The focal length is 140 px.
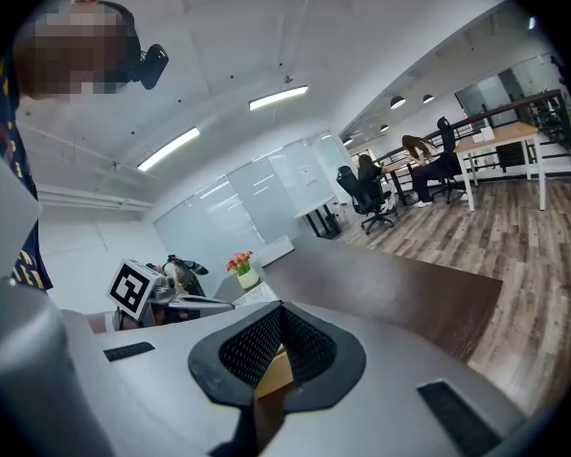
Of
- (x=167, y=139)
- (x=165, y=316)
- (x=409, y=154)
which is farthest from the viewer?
(x=167, y=139)

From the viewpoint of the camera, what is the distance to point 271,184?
3.195 meters

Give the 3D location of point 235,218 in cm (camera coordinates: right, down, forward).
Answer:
(-110.7, -21.3, 308.9)

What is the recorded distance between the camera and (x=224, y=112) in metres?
2.495

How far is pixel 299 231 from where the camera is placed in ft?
11.069

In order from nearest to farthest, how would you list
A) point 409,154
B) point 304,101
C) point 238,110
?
point 409,154, point 238,110, point 304,101

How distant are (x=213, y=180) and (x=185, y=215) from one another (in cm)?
100.2

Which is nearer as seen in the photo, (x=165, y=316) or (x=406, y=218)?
(x=165, y=316)

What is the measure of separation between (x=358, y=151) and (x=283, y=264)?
22.337 ft

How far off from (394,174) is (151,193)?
5057mm

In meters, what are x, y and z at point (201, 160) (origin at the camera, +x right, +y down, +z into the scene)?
(-1.911, -1.567, 2.872)

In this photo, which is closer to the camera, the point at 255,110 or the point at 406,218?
the point at 406,218

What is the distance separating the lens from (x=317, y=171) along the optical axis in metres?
3.395

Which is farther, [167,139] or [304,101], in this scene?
[304,101]

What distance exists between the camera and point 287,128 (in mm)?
3197

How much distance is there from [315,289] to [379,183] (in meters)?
2.065

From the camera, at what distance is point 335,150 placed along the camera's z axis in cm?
349.2

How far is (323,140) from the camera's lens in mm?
3407

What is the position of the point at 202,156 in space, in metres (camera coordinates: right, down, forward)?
(-1.895, -1.660, 2.867)

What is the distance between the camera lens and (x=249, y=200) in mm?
3125

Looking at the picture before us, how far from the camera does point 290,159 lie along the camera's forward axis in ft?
10.670

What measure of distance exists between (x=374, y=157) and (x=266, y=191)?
18.418ft

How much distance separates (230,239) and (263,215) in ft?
3.060
